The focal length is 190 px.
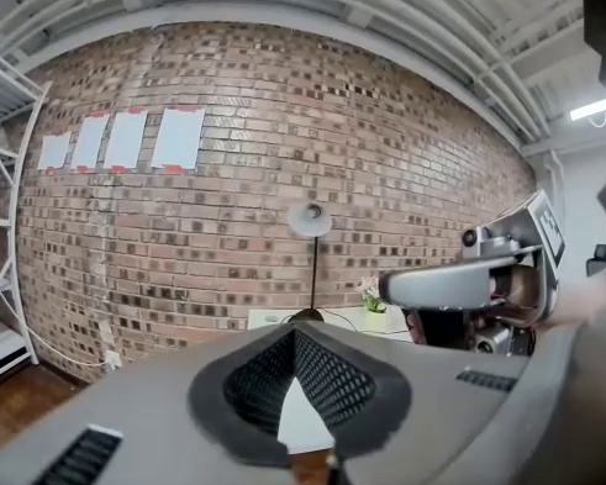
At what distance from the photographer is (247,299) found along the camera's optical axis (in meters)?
0.772

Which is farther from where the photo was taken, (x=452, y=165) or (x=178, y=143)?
(x=452, y=165)

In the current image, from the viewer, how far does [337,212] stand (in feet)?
2.793

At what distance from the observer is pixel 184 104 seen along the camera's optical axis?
2.090 ft

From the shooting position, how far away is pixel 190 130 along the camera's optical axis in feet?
2.162

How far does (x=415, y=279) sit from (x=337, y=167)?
2.710 feet

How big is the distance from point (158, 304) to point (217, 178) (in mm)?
618

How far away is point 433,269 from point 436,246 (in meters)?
1.176

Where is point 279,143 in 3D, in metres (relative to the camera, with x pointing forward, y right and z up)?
(0.765, -0.102, 0.444)

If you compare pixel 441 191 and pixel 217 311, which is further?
pixel 441 191

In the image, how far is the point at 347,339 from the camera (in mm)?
86

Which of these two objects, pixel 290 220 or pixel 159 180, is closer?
pixel 290 220

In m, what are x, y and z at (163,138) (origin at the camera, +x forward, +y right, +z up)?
(0.630, -0.619, 0.458)

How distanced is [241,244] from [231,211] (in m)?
0.147

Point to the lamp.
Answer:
(310, 220)

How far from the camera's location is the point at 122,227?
0.613 meters

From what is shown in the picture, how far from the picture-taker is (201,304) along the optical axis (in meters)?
0.724

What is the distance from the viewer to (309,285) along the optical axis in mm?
837
